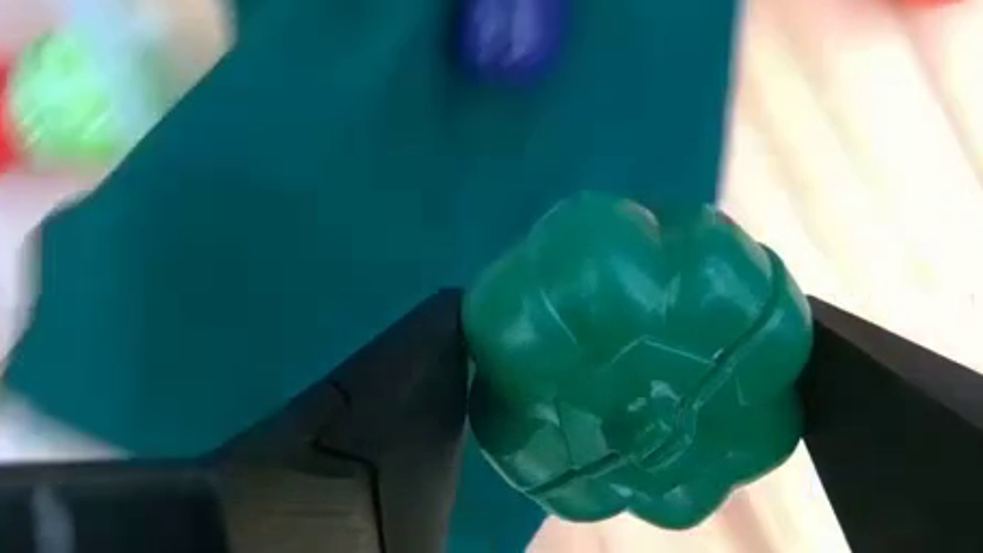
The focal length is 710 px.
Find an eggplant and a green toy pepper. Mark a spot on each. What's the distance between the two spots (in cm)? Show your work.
Eggplant: pixel (513, 22), depth ≈ 21.9 cm
Green toy pepper: pixel (638, 314), depth ≈ 8.7 cm
Gap in the image plane ≈ 7.4 cm
Depth gap = 21.9 - 8.7 = 13.2 cm
Distance = √(gap in the image plane² + depth gap²) = √(7.4² + 13.2²) = 15.1 cm
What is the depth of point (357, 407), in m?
0.07
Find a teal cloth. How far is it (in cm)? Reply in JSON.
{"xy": [340, 173], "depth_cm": 20.2}
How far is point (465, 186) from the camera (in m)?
0.25
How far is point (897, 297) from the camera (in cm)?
24.1
